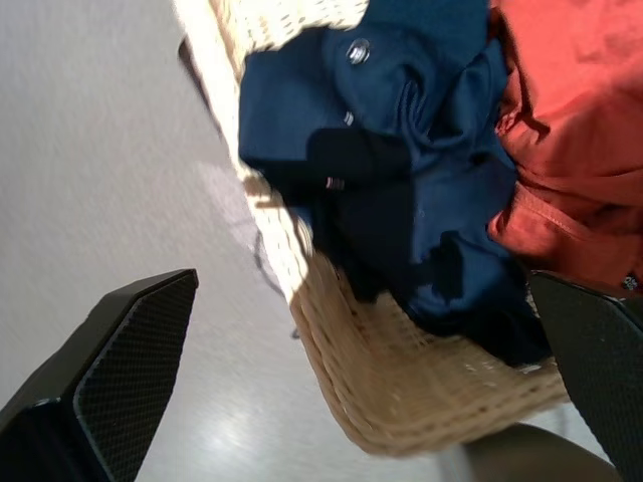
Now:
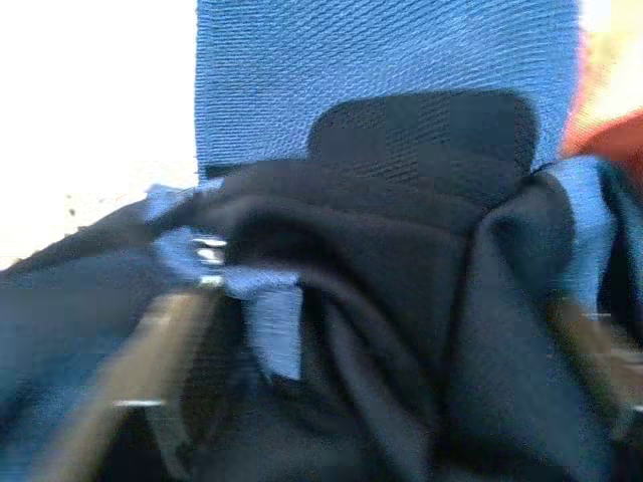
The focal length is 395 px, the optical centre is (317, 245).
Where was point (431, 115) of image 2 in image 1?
out of view
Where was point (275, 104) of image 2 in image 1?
out of view
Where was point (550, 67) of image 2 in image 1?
out of view
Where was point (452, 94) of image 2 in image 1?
out of view
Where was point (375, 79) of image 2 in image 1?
out of view
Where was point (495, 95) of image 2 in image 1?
out of view
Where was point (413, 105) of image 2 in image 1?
out of view
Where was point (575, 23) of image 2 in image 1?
out of view
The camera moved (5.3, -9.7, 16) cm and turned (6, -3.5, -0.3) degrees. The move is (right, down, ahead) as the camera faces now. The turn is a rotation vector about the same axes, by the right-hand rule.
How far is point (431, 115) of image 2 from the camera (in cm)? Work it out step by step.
Match in image 1: out of view, so can't triangulate
Depth by eye ≈ 8.9 cm
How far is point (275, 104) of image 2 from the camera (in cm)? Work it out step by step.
Match in image 1: out of view, so can't triangulate
Depth by eye ≈ 9.7 cm
